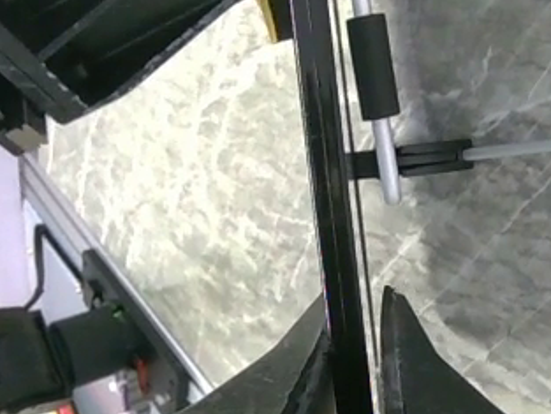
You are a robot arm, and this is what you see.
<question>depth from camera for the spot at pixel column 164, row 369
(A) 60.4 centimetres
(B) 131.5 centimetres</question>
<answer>(A)</answer>
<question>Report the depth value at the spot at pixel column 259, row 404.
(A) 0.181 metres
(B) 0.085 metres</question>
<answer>(B)</answer>
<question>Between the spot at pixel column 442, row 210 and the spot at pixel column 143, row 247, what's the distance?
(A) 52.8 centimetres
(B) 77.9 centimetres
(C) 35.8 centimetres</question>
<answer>(C)</answer>
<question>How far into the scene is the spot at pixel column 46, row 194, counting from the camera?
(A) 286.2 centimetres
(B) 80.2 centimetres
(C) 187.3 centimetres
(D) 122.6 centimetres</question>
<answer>(B)</answer>
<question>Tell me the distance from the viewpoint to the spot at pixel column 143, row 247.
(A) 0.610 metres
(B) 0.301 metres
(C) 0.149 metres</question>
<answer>(A)</answer>
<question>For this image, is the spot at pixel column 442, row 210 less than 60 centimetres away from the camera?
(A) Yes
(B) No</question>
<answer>(A)</answer>
